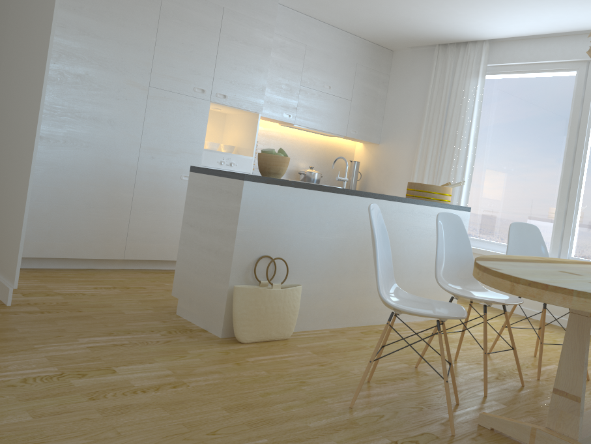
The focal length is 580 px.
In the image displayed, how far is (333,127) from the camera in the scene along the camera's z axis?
646 centimetres

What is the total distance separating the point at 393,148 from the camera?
269 inches

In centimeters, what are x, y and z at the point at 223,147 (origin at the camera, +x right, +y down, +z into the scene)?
(-71, -73, 566)

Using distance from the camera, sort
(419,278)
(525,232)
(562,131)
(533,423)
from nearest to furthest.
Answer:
1. (533,423)
2. (525,232)
3. (419,278)
4. (562,131)

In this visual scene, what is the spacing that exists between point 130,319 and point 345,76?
4.03 m

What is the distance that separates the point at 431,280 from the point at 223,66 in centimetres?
261

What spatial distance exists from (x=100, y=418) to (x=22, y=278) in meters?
2.29

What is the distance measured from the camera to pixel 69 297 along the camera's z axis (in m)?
3.74

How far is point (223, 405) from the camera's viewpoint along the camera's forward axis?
241 cm

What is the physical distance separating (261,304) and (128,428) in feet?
4.33

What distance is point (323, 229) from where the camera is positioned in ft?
12.3

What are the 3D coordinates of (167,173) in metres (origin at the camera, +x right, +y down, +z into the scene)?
(-1.10, -0.42, 4.96)

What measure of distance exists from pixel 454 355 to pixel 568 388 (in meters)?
1.39

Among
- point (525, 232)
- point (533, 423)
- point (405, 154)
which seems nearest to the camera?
point (533, 423)

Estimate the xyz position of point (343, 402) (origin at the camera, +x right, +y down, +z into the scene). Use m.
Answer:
(0.21, 0.81, 2.64)

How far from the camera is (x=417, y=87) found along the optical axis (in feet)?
21.8

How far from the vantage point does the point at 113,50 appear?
14.7ft

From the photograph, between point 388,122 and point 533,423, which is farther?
point 388,122

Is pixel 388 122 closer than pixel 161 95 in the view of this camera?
No

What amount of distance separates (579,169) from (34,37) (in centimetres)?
464

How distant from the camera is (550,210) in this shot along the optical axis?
550 centimetres

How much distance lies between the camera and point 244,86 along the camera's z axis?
5.34m

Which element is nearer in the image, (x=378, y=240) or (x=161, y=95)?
(x=378, y=240)
